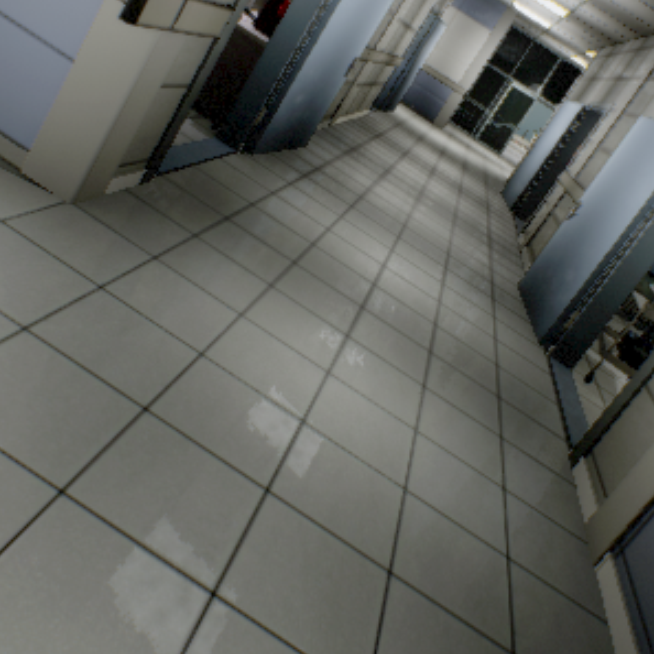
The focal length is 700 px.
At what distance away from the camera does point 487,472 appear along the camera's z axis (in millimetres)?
3514

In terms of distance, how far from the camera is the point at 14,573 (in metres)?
1.82

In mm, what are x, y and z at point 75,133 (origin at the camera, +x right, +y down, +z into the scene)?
(-1172, -928, 3285)

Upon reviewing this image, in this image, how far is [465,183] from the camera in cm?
1129

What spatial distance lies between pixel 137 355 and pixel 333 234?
2735mm

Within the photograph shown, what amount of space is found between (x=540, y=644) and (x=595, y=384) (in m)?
3.46

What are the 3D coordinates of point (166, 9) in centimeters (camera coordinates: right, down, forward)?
(-68, -136, 287)

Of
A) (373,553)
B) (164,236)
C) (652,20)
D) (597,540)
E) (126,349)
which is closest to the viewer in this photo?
(373,553)

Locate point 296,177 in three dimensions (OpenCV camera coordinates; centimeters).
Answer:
(-26, -132, 600)

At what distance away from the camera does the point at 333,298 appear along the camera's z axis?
424 centimetres

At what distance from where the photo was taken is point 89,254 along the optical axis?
3145 millimetres

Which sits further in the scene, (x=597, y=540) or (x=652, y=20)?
(x=652, y=20)

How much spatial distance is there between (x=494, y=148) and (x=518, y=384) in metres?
16.4

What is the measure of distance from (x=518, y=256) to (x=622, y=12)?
3.74 meters

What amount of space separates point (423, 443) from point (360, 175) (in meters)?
4.61

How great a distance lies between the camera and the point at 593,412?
16.8ft

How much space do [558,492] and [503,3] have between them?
1472 cm

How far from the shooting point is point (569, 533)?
346cm

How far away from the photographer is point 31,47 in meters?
3.22

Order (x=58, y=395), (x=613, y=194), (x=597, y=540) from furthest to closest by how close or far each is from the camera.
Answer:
1. (x=613, y=194)
2. (x=597, y=540)
3. (x=58, y=395)

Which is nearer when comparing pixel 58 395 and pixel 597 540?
pixel 58 395

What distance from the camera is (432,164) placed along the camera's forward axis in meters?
11.1

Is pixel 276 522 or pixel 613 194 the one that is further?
pixel 613 194
